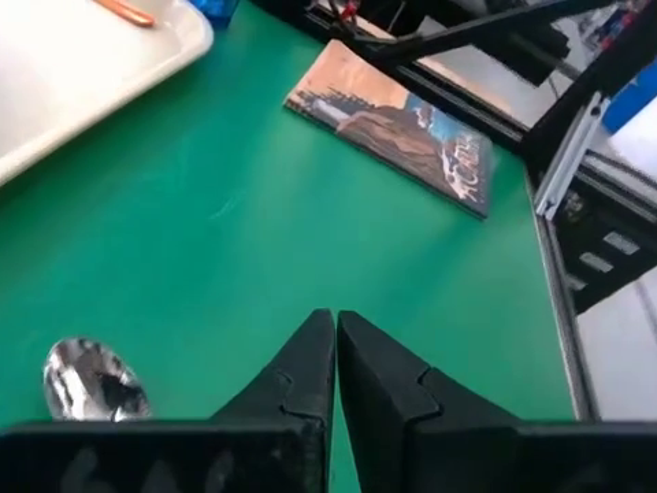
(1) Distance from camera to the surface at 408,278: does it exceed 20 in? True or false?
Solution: false
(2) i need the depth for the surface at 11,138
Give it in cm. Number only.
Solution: 24.0
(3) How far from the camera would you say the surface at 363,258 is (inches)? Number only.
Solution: 12.4
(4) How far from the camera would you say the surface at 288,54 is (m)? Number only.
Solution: 0.469
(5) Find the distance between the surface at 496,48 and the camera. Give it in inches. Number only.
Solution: 32.6
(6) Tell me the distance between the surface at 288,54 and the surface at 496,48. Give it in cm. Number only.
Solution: 52.2
